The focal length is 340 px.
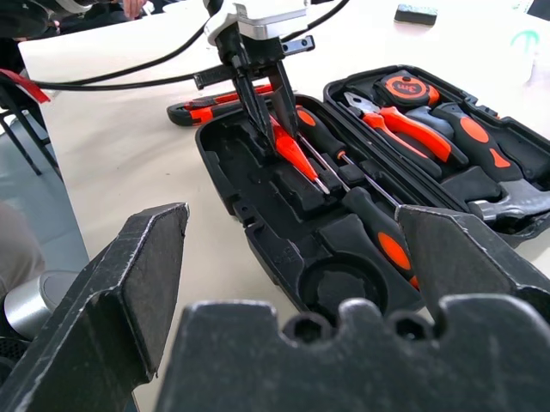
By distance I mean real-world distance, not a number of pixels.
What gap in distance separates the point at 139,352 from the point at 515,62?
1.925ft

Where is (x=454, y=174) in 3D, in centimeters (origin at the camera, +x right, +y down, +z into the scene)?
(15.7, -2.6, 29.2)

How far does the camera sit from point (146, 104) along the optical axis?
0.396 metres

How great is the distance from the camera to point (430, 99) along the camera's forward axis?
0.366m

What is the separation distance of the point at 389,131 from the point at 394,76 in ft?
0.344

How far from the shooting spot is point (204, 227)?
276 mm

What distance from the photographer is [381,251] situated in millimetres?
240

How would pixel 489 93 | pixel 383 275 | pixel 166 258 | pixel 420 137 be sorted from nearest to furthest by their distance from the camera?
1. pixel 166 258
2. pixel 383 275
3. pixel 420 137
4. pixel 489 93

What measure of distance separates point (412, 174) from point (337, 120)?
0.300 ft

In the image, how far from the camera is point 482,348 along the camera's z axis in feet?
0.157

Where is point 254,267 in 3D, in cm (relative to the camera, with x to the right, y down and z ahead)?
(-1.2, 4.6, 25.2)

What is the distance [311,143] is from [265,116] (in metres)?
0.055

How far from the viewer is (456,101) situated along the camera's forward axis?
36.5 cm

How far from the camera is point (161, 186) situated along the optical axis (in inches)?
12.18

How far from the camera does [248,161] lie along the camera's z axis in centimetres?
31.7

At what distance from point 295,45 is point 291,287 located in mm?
212

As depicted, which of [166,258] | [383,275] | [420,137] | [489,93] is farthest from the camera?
[489,93]

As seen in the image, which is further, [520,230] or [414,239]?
[520,230]

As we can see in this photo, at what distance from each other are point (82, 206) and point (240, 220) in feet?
0.489

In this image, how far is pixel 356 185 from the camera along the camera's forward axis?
0.939ft

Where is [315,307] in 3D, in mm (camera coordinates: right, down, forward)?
(28, 65, 215)

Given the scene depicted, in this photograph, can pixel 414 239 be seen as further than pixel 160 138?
No

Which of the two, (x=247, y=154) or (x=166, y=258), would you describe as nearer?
(x=166, y=258)
